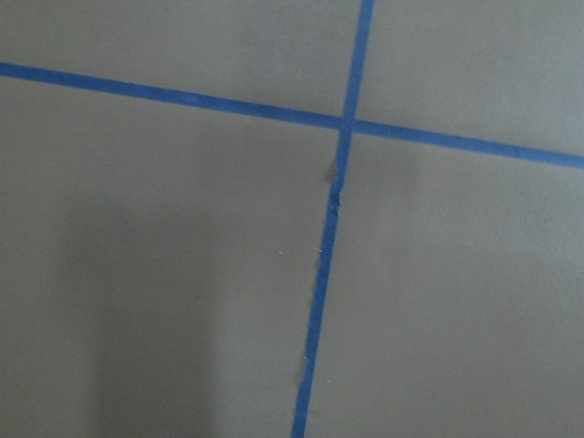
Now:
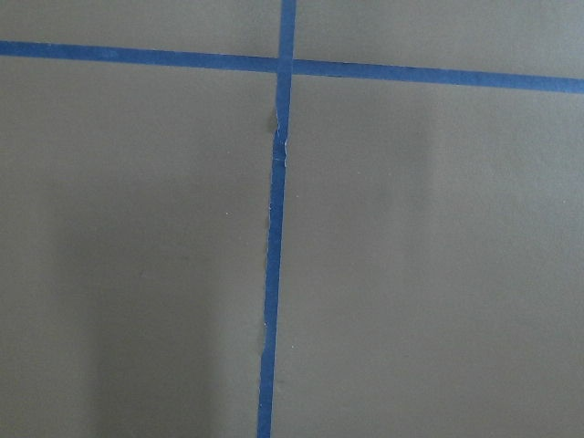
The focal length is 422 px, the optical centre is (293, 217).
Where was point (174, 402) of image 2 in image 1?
[214, 424]
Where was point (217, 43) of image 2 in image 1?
[288, 98]
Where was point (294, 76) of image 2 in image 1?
[354, 134]
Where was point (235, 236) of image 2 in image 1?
[287, 274]
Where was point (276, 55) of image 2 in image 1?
[340, 114]
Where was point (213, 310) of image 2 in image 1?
[259, 340]
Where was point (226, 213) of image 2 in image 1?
[280, 252]
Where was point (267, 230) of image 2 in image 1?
[316, 271]
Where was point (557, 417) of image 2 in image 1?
out of view
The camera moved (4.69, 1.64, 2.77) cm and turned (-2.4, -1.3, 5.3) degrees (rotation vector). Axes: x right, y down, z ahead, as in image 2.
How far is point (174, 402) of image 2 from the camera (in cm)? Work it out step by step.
In image 1: (214, 424)
Lens distortion: small
With the camera's turn undone = (214, 424) rotated by (2.4, 1.3, -5.3) degrees = (243, 408)
Parallax in x = 243 - 174 = 69 px
Pixels from centre = 243 - 293 = -50 px
Depth = (focal length × move right - pixels from centre × move ahead) / parallax = (422 × 4.69 - (-50) × 2.77) / 69 = (1979.18 - (-138.5)) / 69 = 2117.68 / 69 = 30.7 cm
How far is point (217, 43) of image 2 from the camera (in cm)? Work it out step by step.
In image 1: (288, 98)
Lens distortion: small
With the camera's turn undone = (288, 98) rotated by (2.4, 1.3, -5.3) degrees = (286, 79)
Parallax in x = 286 - 217 = 69 px
Pixels from centre = 286 - 293 = -7 px
Depth = (focal length × move right - pixels from centre × move ahead) / parallax = (422 × 4.69 - (-7) × 2.77) / 69 = (1979.18 - (-19.39)) / 69 = 1998.57 / 69 = 29.0 cm
